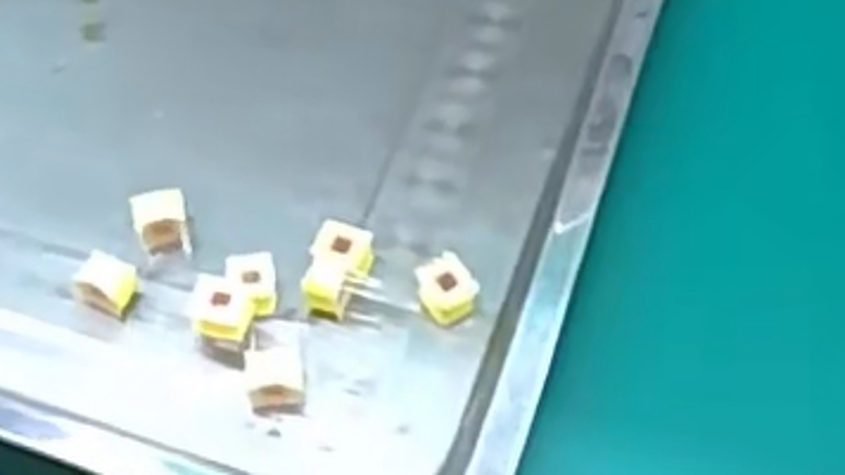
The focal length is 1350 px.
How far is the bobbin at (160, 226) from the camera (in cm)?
42.9
